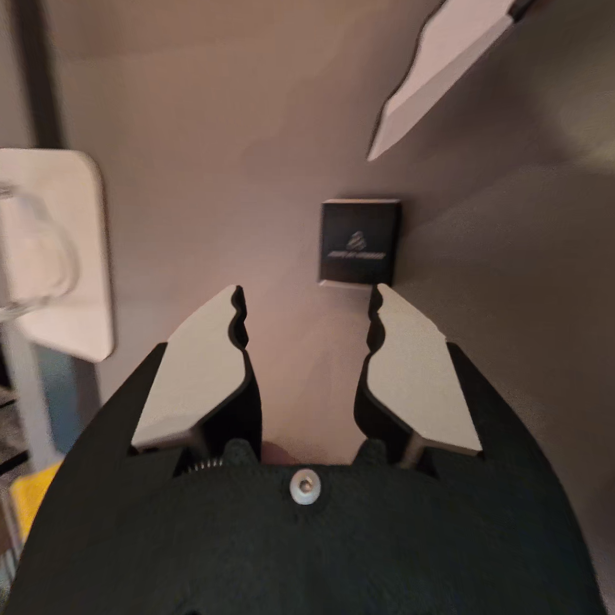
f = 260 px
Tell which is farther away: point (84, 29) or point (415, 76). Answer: point (84, 29)
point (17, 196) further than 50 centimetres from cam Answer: no
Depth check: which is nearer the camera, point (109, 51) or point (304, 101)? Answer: point (304, 101)
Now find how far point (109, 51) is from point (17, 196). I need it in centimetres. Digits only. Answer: 19.2
